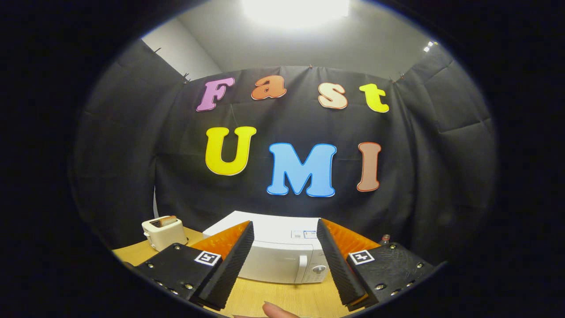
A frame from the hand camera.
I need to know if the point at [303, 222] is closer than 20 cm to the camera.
No
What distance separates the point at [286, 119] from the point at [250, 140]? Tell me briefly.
Approximately 22 cm.
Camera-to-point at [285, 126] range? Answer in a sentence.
That's 72 cm.
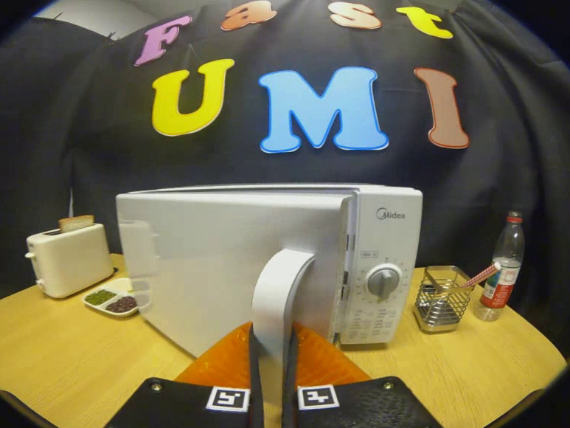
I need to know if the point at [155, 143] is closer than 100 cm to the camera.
Yes
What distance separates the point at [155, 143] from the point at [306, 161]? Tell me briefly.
Approximately 48 cm.
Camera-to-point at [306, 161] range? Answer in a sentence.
That's 59 cm.
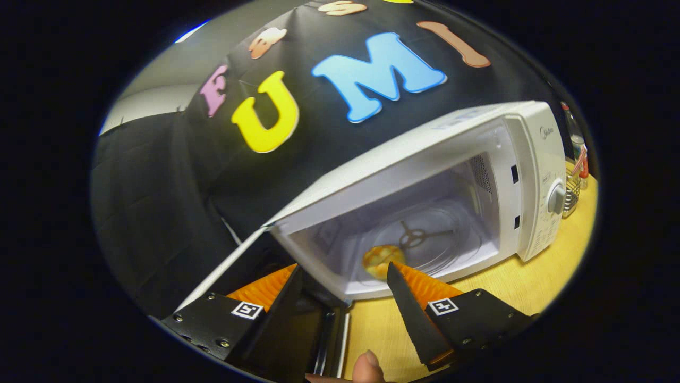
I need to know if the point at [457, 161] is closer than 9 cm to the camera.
No
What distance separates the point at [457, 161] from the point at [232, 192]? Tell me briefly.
Approximately 81 cm.
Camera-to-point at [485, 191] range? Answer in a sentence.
That's 18 cm.
